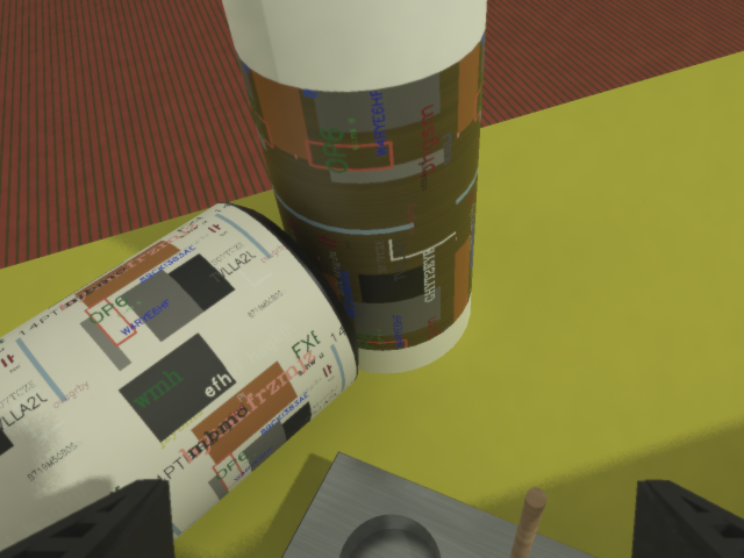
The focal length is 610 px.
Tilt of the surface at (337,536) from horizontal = 0 deg
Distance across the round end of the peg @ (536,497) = 0.4 cm
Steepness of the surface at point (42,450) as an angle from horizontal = 30 deg
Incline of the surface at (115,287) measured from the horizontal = 12 deg
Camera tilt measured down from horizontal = 48 deg
